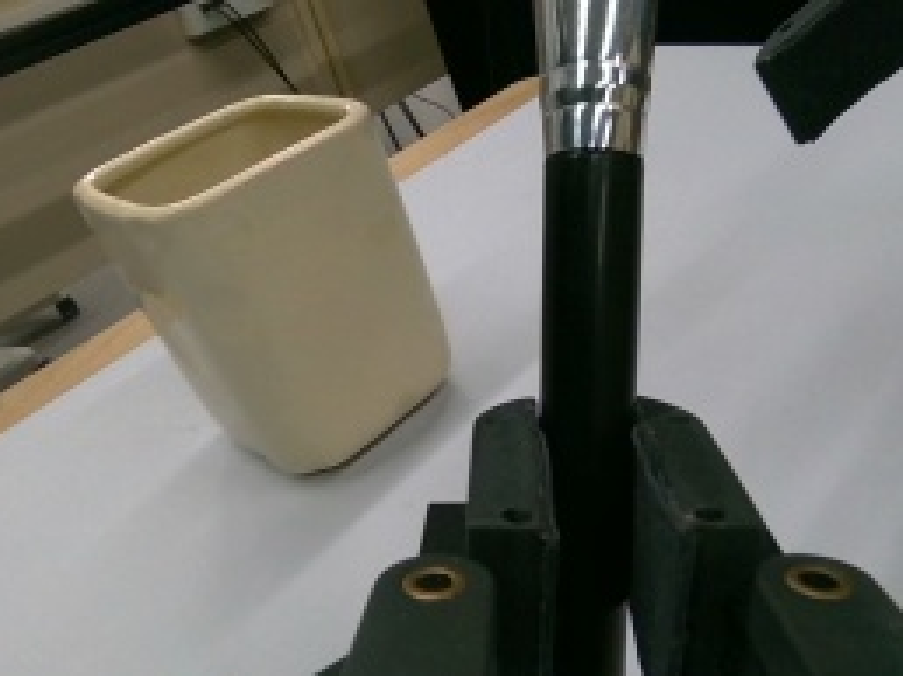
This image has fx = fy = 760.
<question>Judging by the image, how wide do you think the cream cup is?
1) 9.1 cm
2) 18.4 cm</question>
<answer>1)</answer>
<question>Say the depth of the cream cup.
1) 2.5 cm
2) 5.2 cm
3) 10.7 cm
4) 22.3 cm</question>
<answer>4)</answer>
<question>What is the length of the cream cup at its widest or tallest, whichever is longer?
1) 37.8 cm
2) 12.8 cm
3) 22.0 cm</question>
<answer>2)</answer>
